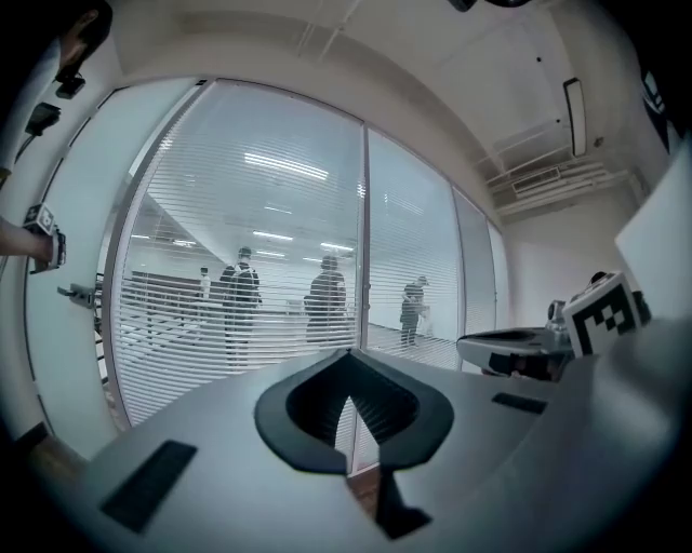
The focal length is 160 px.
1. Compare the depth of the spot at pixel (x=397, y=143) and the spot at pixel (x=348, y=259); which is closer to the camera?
spot at pixel (x=348, y=259)
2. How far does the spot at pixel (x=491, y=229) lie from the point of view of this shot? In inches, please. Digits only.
67.7
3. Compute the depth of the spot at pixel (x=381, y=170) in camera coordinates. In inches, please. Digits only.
35.3
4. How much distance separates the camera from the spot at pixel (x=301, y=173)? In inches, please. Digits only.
26.2
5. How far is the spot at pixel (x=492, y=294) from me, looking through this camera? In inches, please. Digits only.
58.8
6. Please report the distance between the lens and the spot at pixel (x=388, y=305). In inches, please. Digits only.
31.4
